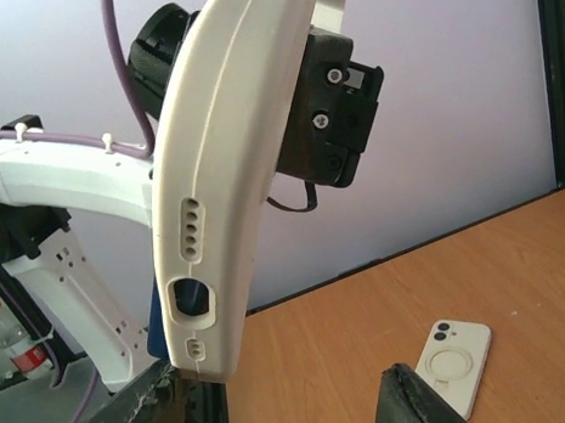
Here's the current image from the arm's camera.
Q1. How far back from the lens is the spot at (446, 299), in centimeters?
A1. In this image, the depth of the spot at (446, 299) is roughly 69.6 cm.

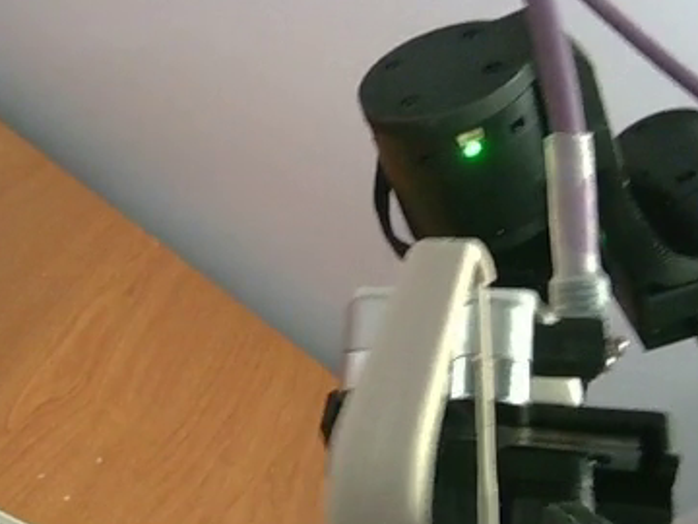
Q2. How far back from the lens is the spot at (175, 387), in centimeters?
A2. In this image, the depth of the spot at (175, 387) is roughly 63.1 cm.

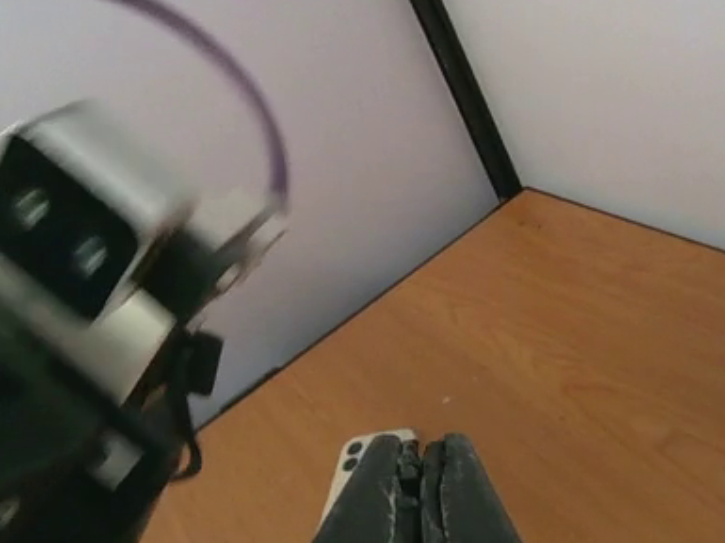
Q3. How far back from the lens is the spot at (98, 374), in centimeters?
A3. In this image, the depth of the spot at (98, 374) is roughly 20.9 cm.

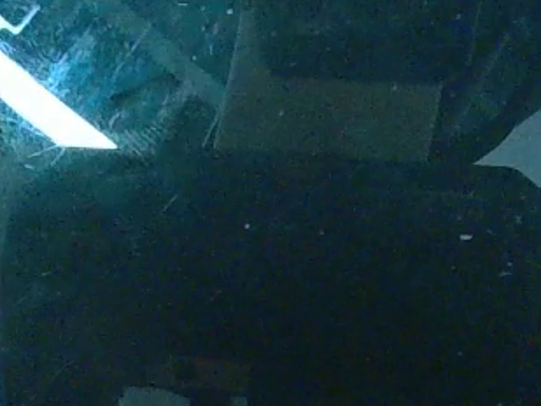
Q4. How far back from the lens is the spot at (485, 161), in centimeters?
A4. In this image, the depth of the spot at (485, 161) is roughly 7.1 cm.

